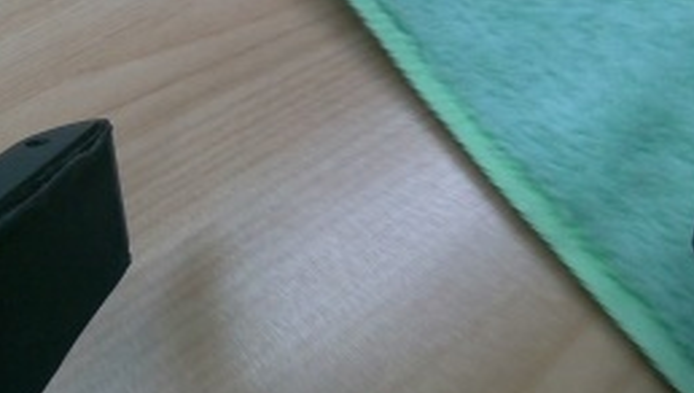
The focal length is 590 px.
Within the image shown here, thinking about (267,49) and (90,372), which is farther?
(267,49)

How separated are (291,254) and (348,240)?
1.1 cm

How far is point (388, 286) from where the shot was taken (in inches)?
4.38

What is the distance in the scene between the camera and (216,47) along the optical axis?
0.439 ft

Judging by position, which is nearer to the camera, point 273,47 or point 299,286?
point 299,286

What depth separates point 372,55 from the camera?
130mm

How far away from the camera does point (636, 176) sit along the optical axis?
0.379 ft

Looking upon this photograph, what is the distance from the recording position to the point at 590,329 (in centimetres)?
10.6

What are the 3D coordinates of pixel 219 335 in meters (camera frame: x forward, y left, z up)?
(0.110, 0.023, -0.025)

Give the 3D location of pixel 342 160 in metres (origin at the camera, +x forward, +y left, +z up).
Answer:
(0.121, 0.001, 0.008)

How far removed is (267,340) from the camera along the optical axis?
11.0 cm

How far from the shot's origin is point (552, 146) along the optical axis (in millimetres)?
119

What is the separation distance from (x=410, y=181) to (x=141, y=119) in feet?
0.197

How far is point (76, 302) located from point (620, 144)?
103mm

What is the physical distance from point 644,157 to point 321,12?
0.257ft

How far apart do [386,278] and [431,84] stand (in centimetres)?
4.4

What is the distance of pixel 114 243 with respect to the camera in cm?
8.4

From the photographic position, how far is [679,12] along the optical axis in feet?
0.424

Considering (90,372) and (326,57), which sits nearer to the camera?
(90,372)

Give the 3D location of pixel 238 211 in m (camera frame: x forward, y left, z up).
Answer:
(0.119, 0.022, -0.003)

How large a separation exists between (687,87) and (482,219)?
0.056m
